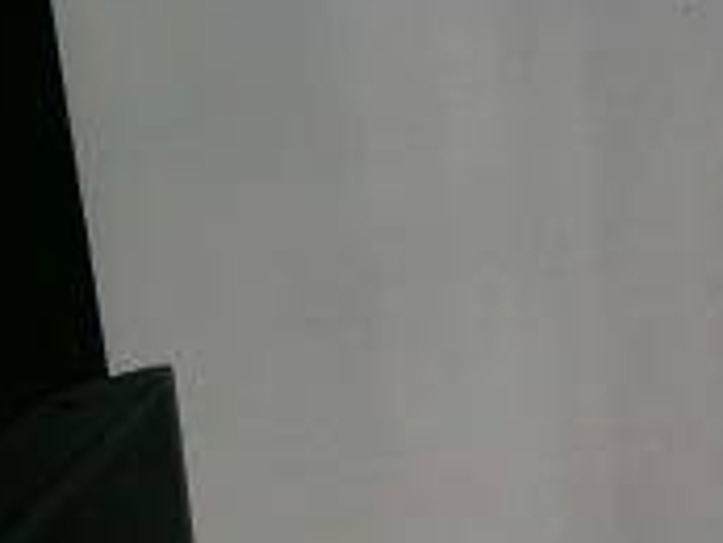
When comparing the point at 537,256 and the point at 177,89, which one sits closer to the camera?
the point at 537,256

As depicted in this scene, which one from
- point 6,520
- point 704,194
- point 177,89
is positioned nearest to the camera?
point 6,520

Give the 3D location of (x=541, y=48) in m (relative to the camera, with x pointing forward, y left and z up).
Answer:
(0.271, -0.054, 0.066)

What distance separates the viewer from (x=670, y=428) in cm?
26.0

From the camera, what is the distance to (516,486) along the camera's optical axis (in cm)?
26.7

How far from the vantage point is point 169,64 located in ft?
0.95

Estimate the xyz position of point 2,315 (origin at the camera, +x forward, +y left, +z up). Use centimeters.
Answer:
(40.1, 14.4, -1.9)

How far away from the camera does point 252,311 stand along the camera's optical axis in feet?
0.93

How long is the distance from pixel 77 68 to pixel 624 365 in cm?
18.6

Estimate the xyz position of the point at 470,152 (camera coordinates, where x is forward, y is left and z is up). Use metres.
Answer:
(0.274, -0.033, 0.035)

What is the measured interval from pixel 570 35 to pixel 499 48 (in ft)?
0.07

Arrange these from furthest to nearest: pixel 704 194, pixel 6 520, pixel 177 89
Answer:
pixel 177 89 > pixel 704 194 > pixel 6 520

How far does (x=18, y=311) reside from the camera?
0.40 m

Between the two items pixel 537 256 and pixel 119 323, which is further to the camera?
pixel 119 323

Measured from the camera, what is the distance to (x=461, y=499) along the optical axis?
0.27 metres

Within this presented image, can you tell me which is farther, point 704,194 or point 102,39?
point 102,39

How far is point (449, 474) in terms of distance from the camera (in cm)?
27.1

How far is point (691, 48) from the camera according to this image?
10.35 inches

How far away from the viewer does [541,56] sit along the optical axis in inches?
10.66

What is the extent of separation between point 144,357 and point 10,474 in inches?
8.41

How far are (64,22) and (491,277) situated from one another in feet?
0.48

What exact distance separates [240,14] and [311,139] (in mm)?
42

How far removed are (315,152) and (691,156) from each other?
4.42 inches
